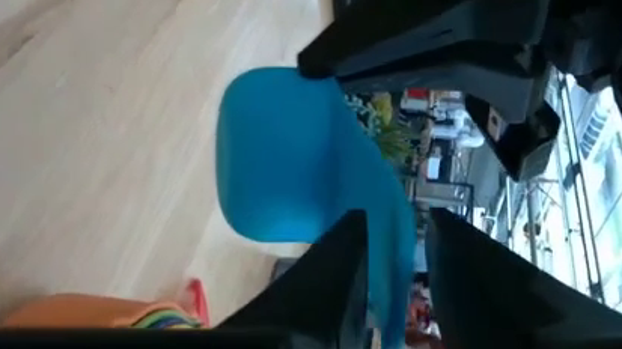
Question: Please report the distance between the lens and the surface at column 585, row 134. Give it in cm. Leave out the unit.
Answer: 444.9

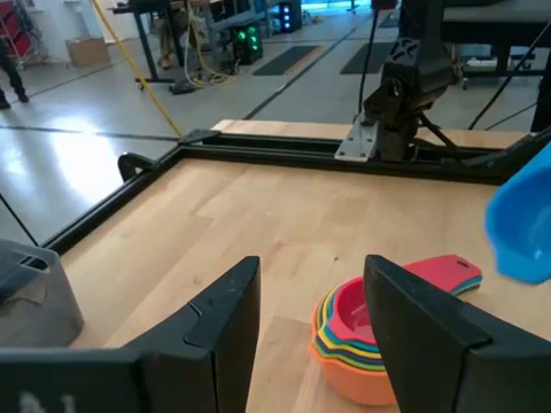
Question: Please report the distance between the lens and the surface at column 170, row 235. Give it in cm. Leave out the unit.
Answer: 48.6

